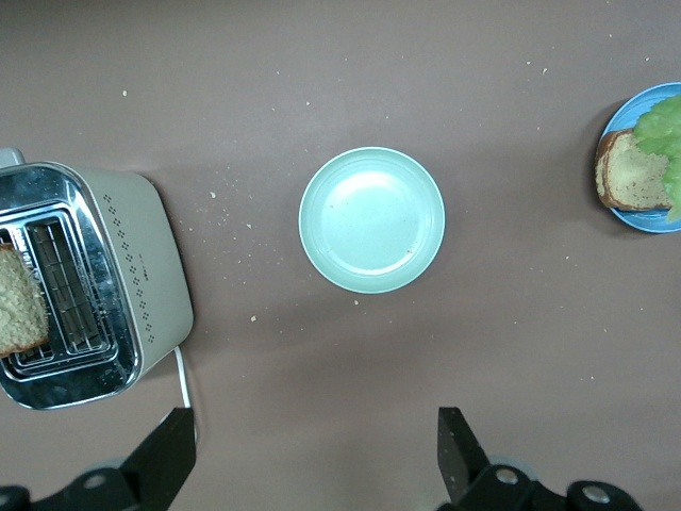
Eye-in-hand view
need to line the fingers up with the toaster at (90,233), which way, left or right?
For the toaster at (90,233), it's left.
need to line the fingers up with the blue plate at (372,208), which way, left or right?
For the blue plate at (372,208), it's right.
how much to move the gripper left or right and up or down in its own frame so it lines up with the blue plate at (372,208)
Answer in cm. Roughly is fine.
It's 5 cm right and 10 cm up.
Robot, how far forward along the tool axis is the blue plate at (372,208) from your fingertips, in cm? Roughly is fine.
Close to 42 cm.
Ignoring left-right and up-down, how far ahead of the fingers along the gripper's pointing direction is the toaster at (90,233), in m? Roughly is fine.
Approximately 0.24 m.
